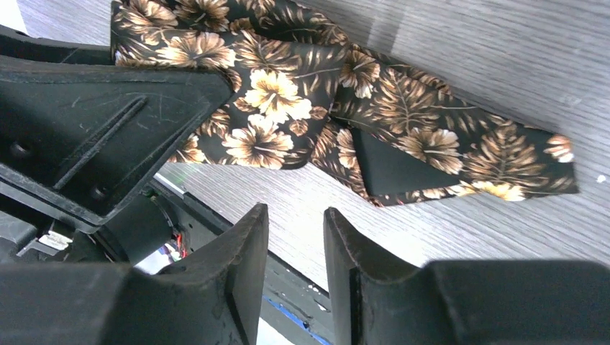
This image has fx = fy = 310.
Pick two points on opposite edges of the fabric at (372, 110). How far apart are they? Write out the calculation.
Actual size: about 18.4 cm
Endpoints: (114, 55), (572, 154)
Size in pixels = sqrt((572 - 114)^2 + (154 - 55)^2) = 469 px
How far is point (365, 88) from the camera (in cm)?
14.7
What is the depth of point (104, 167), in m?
0.134
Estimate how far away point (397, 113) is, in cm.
14.3
